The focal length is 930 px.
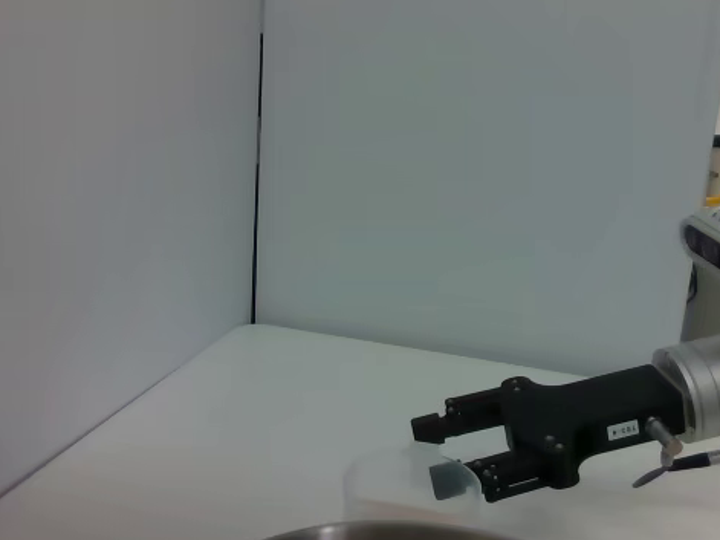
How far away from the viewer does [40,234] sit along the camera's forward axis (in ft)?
1.877

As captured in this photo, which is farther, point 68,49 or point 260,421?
point 260,421

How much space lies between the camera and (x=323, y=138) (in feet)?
2.835

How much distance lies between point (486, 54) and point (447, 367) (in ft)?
0.906

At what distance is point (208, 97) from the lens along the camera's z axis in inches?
30.17

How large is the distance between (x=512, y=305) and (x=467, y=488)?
14.77 inches

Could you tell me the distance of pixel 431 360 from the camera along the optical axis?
2.796 ft

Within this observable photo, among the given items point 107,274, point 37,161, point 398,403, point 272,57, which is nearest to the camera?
point 37,161

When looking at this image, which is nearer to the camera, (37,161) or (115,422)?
(37,161)

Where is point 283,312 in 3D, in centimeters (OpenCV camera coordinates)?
(-7.6, 4.3, 92.1)

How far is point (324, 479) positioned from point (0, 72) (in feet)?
1.066

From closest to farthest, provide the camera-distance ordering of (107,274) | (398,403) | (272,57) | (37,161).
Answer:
1. (37,161)
2. (107,274)
3. (398,403)
4. (272,57)

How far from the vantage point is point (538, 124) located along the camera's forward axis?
80.6cm

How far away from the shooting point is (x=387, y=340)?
89.5 centimetres

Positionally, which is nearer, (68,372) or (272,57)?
(68,372)

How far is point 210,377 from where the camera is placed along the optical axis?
0.784m

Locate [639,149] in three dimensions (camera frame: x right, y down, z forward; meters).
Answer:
(0.232, -0.101, 0.789)

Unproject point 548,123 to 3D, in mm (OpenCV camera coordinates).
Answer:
(160, -125, 804)

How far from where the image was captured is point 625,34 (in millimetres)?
769

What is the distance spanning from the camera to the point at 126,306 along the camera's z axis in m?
0.688

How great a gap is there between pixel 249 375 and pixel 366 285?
0.159m

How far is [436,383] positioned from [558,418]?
0.283 metres

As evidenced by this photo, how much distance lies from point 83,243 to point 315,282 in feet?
1.050
